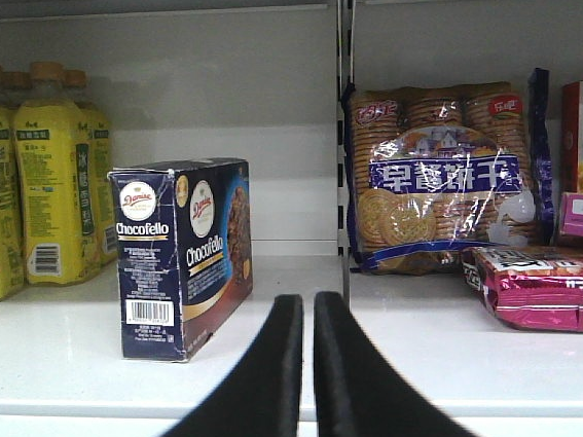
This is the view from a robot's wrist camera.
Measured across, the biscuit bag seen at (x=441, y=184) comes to 0.174 m.
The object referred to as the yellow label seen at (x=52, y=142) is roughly 0.173 m long.
